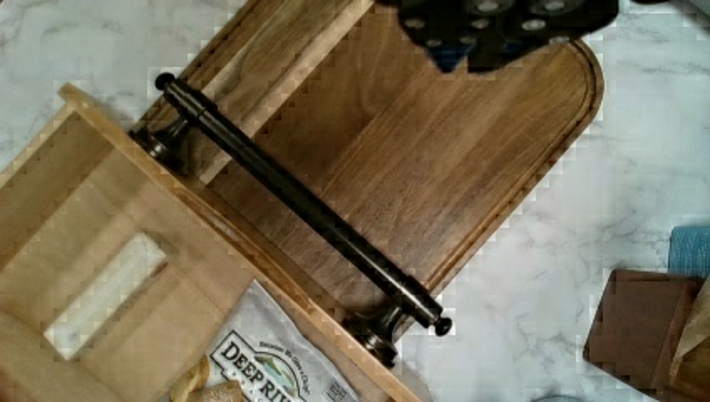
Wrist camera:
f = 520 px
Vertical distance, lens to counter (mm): 483
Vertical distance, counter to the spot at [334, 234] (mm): 86
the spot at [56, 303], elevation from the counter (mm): 36
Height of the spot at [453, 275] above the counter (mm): 22
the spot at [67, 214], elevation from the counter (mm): 33
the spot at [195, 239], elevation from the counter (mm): 30
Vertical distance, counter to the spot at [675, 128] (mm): 0
